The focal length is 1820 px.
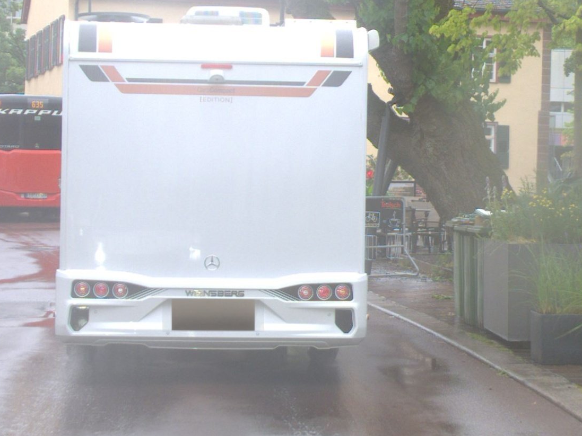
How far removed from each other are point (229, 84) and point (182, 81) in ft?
1.10

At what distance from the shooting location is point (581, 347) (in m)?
14.2

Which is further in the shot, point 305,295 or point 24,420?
point 305,295

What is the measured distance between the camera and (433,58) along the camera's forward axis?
24.5 meters

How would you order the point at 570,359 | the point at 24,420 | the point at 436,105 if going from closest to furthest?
the point at 24,420 → the point at 570,359 → the point at 436,105

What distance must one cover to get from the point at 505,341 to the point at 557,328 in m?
1.97

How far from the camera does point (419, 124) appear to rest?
25870 mm

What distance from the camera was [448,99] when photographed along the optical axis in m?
25.2

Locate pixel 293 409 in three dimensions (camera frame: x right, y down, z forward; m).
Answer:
(0.01, 1.36, 12.97)

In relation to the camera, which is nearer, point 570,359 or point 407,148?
point 570,359

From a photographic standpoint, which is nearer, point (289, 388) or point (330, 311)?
point (330, 311)

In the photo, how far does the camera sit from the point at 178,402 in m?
12.7

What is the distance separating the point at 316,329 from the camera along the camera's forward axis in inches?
506

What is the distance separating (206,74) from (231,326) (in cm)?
176

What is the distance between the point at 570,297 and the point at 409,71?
37.8 ft

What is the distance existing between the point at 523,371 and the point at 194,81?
3481 millimetres

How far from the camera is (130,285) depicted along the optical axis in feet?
41.7

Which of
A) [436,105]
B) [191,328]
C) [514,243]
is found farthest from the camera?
[436,105]

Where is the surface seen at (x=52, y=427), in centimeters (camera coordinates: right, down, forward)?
(-164, 144, 1258)

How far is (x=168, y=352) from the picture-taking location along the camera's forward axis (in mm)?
12785

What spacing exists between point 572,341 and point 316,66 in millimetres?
3150

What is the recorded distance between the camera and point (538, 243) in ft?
50.8

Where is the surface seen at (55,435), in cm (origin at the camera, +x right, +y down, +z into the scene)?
(-135, 124, 1049)
